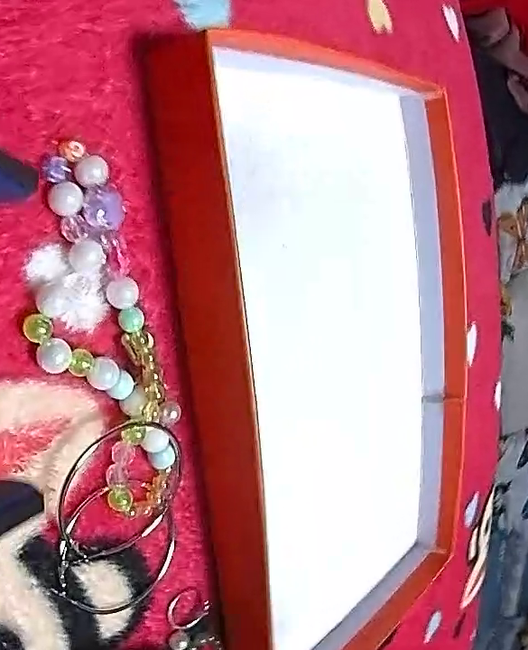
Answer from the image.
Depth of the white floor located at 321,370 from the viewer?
254 mm
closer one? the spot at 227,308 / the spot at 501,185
The spot at 227,308
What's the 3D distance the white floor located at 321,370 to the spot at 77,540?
135 mm
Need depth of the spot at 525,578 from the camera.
2036 mm
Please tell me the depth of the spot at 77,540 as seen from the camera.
161 mm
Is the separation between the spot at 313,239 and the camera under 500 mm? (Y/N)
Y
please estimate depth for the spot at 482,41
1175 mm
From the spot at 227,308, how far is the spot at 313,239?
86 mm
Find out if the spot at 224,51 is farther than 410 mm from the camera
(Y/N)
N
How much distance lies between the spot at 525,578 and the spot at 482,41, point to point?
2044 mm
